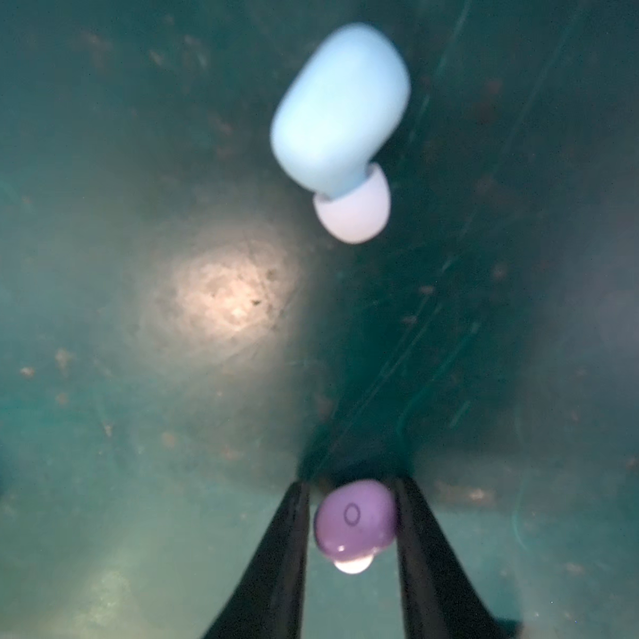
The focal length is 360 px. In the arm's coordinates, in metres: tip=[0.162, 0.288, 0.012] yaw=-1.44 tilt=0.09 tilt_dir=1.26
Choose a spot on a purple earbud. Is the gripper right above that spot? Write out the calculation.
Purple earbud: at (353, 516)
Going straight down, the gripper lands at: (364, 505)
Offset right in the image ~ -0.002 m
Offset up in the image ~ 0.007 m (measured parallel to the ground, though from here the point appears below the landing spot)
Image right, in the arm's axes = (cos(yaw), sin(yaw)) = (cos(-1.44), sin(-1.44)) = (0.130, -0.991)
Image up, in the arm's axes = (-sin(yaw), cos(yaw)) = (0.991, 0.130)
Move = offset right * image right + offset up * image up = -0.002 * (0.130, -0.991) + 0.007 * (0.991, 0.130) = (0.007, 0.003) m
Goal = tip + move = (0.162, 0.288) + (0.007, 0.003) = (0.169, 0.291) m
Distance to move = sqrt(0.007**2 + 0.003**2) = 0.008 m
Lined up (within 0.02 m)? 0.008 < 0.02, so yes
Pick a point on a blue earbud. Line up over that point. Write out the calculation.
Blue earbud: at (340, 122)
Going straight down, the gripper lands at: (364, 505)
Offset right in the image ~ -0.005 m
Offset up in the image ~ 0.085 m
Image right, in the arm's axes = (cos(yaw), sin(yaw)) = (cos(-1.44), sin(-1.44)) = (0.130, -0.991)
Image up, in the arm's axes = (-sin(yaw), cos(yaw)) = (0.991, 0.130)
Move = offset right * image right + offset up * image up = -0.005 * (0.130, -0.991) + 0.085 * (0.991, 0.130) = (0.084, 0.016) m
Goal = tip + move = (0.162, 0.288) + (0.084, 0.016) = (0.246, 0.304) m
Distance to move = sqrt(0.084**2 + 0.016**2) = 0.086 m
Already lined up (within 0.02 m)? 0.086 >= 0.02, so no
